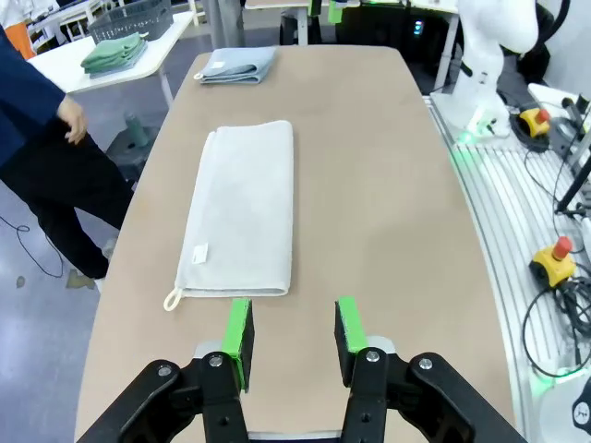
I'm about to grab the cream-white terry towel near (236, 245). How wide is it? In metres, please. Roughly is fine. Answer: About 0.17 metres.
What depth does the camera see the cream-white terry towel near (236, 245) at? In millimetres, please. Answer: About 499 millimetres.
